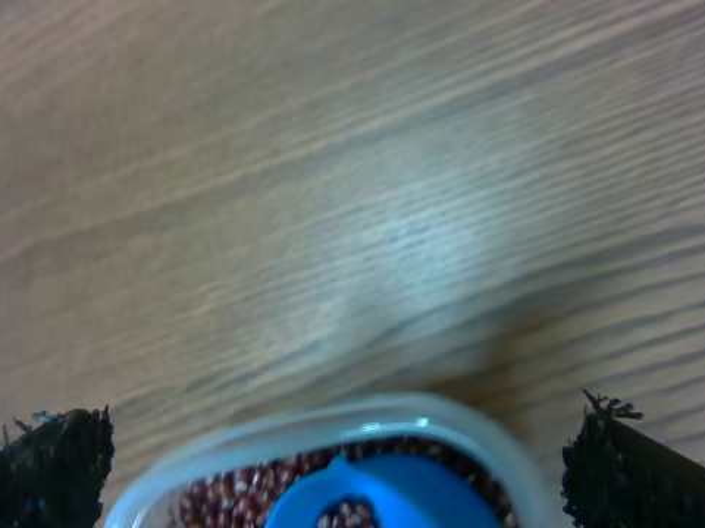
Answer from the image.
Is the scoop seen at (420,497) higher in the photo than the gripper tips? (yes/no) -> No
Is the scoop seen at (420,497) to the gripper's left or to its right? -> Right
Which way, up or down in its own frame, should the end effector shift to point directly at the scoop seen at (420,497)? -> Down
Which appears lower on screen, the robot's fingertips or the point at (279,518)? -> The point at (279,518)
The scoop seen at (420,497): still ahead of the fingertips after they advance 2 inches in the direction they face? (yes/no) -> No
